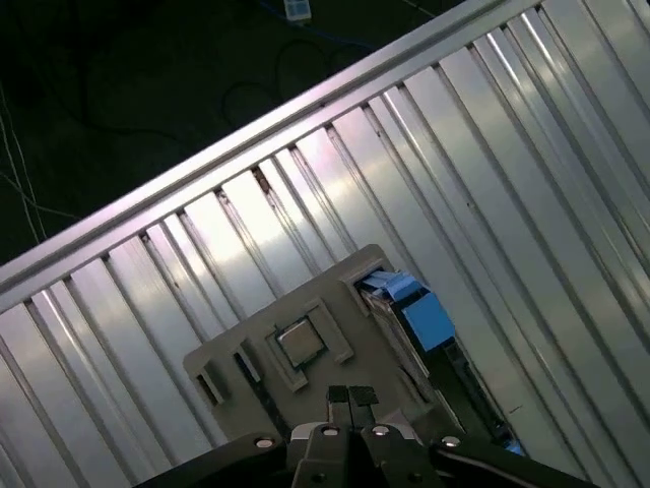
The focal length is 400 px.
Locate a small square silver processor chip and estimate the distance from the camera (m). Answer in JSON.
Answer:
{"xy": [297, 345], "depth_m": 0.352}

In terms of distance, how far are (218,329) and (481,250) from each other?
257mm

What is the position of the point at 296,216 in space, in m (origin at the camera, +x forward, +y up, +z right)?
(0.376, 0.032, -0.025)

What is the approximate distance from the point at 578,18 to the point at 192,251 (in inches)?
17.21

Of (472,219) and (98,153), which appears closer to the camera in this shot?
(472,219)

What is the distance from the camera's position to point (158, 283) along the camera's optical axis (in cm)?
36.9

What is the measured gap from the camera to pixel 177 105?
121.5 centimetres

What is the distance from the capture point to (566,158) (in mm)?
386

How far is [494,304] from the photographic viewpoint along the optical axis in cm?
37.8

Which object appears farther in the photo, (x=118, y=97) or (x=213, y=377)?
(x=118, y=97)

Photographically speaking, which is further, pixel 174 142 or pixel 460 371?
pixel 174 142

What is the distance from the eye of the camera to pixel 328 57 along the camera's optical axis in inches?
48.59

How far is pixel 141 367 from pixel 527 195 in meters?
0.396

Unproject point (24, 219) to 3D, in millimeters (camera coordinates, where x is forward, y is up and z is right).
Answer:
(1198, 93, -899)

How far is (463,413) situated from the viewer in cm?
21.9

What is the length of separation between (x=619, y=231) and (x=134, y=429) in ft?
1.619

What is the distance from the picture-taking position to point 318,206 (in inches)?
14.80

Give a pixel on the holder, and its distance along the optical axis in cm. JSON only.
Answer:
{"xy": [306, 377], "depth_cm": 35.5}

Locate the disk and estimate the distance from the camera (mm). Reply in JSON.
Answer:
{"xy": [416, 314], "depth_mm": 215}

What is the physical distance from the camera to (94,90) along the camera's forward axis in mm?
1205
